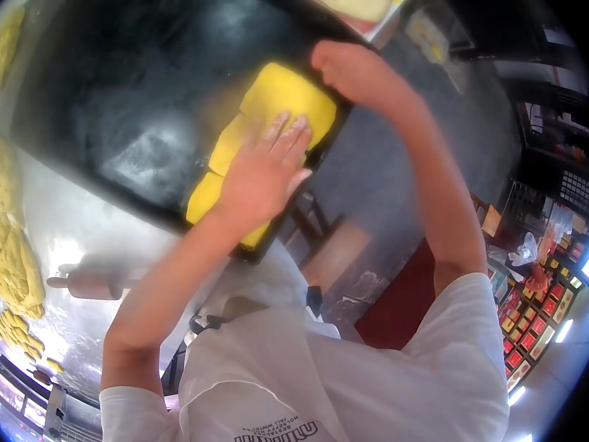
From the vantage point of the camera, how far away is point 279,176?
0.973 ft

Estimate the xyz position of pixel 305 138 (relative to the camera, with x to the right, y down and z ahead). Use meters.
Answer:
(0.017, -0.120, 0.314)

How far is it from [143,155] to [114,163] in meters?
0.055

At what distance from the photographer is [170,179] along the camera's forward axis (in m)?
0.304

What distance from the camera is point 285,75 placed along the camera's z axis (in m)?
0.283

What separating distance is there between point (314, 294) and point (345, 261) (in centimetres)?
33.1

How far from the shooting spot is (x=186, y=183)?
31.5 centimetres

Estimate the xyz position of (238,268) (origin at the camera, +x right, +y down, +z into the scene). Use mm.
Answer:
(-122, 106, 483)

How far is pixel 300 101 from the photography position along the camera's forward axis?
304 millimetres

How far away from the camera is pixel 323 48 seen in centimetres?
22.9

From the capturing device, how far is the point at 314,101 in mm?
309

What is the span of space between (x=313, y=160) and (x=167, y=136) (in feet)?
0.750

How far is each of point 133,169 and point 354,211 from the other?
5.101ft

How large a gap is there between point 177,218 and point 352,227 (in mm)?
514

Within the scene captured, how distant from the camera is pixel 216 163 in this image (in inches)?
12.27

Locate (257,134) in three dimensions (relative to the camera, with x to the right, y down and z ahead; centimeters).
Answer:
(-5.1, -12.2, 30.2)

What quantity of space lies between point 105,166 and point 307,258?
596 mm

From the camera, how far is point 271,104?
29.6cm
